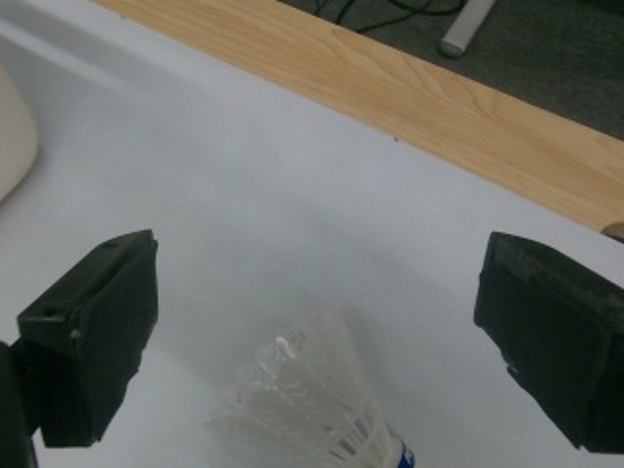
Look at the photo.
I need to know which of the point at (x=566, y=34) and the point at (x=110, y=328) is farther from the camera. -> The point at (x=566, y=34)
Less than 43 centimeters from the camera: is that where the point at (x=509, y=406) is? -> Yes
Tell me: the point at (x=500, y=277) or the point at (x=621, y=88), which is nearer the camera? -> The point at (x=500, y=277)
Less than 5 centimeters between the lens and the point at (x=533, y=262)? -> No
